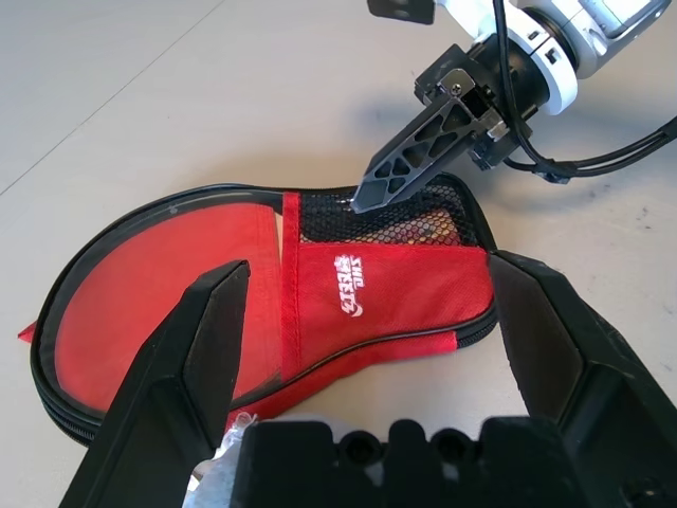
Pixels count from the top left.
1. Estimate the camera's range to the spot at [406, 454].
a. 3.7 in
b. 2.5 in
b.
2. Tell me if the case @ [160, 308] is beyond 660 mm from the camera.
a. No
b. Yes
a.
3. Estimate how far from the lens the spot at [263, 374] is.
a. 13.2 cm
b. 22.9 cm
b.
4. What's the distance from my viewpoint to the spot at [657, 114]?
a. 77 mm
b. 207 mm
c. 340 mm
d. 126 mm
c.
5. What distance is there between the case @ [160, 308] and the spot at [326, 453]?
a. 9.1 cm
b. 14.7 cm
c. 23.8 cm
c.
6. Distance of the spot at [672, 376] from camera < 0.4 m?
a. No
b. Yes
b.
